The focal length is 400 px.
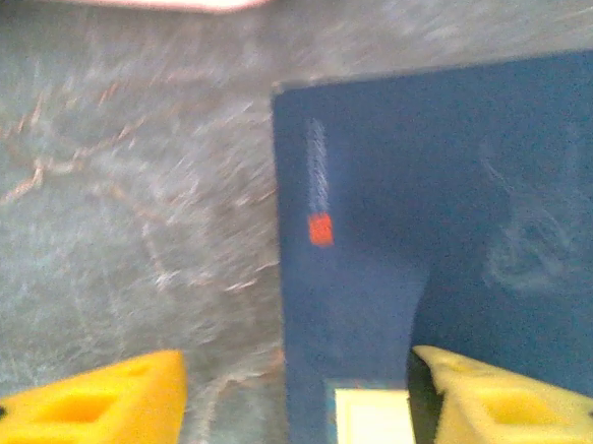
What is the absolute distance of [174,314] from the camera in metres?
0.14

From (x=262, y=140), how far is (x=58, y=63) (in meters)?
0.08

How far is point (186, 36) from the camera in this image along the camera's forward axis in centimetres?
15.3

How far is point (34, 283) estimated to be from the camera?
0.12 m

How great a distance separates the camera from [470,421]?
0.202 ft

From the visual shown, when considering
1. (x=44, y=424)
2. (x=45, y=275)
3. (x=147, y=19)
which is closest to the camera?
(x=44, y=424)

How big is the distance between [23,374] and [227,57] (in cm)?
13.0

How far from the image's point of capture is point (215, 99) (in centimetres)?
15.3

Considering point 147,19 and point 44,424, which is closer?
point 44,424

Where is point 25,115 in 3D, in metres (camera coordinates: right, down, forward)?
(-0.089, -0.035, 0.129)

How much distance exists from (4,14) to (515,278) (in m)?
0.17

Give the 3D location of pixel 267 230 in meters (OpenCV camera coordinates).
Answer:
(-0.011, 0.003, 0.152)

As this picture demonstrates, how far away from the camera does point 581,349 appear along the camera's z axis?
0.309 feet

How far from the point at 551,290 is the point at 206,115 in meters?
0.12

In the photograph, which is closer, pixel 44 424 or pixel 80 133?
pixel 44 424

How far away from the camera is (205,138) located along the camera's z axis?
0.15 m

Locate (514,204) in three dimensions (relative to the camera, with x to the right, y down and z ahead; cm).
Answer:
(5.2, -0.4, 9.6)

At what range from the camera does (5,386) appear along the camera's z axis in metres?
0.12

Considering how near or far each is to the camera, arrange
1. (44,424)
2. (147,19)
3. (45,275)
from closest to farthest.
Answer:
(44,424) < (45,275) < (147,19)

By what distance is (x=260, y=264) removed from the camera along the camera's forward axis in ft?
0.49

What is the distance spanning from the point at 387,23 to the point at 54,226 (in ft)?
0.55

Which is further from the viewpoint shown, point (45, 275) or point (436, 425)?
point (45, 275)
